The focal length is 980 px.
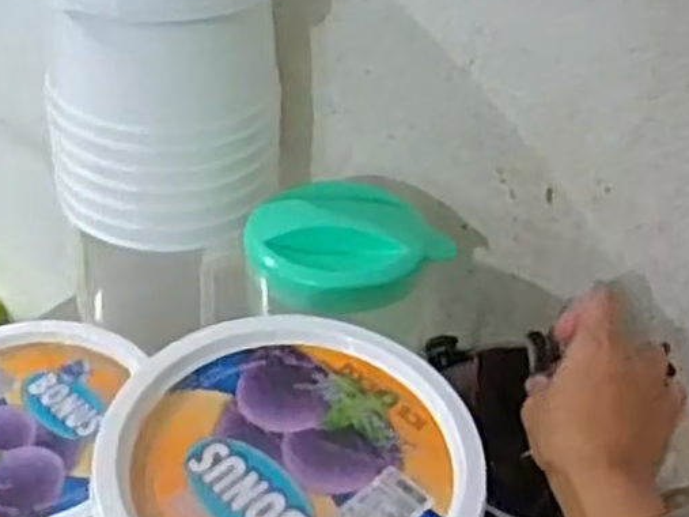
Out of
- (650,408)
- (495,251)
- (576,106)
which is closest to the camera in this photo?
(650,408)

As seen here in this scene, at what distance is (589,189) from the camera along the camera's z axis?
2.164 feet

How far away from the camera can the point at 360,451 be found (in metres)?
0.458

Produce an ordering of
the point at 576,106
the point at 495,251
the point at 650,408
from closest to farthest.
the point at 650,408 < the point at 576,106 < the point at 495,251

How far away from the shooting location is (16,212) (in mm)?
1206

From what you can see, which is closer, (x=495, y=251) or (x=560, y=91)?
(x=560, y=91)

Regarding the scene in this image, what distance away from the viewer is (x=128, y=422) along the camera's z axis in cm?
45.1

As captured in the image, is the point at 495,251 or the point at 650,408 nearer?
the point at 650,408

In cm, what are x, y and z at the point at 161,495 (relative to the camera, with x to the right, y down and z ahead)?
(-7.9, 10.2, 42.9)

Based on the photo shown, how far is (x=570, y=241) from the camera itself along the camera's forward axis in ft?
2.268

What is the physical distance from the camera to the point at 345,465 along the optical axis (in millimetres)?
451

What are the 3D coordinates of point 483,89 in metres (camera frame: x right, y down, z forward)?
(0.096, -0.117, 0.671)

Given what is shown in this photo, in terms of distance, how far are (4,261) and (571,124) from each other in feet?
2.903

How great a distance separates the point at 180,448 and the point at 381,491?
93 mm

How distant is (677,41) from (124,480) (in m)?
0.390

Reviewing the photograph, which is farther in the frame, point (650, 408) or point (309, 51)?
point (309, 51)

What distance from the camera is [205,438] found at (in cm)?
45.5

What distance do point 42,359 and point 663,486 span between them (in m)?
0.471

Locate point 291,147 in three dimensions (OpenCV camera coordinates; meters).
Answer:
(-0.044, -0.092, 0.805)

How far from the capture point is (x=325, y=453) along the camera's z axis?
455 millimetres

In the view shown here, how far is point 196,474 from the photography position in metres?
0.440

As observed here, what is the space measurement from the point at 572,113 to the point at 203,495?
354mm

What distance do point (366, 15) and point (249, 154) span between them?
13.2cm
